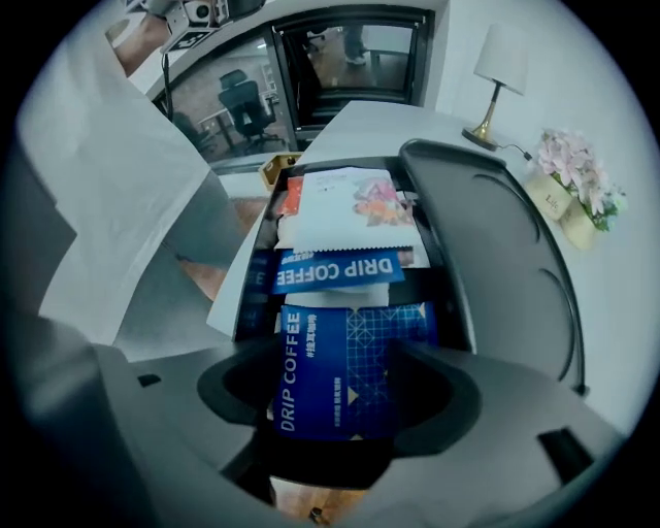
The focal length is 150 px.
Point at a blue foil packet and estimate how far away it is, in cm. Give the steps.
Location: (312, 270)
Opposite edges: (276, 271), (402, 271)
Size in the image = 402 - 276 = 126 px
Real size ≈ 9.4 cm
Depth = focal length × real size / size in the image = 150 × 9.4 / 126 = 11.2 cm
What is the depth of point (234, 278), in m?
0.15
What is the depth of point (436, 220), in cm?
8.2
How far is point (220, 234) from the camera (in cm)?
28.7
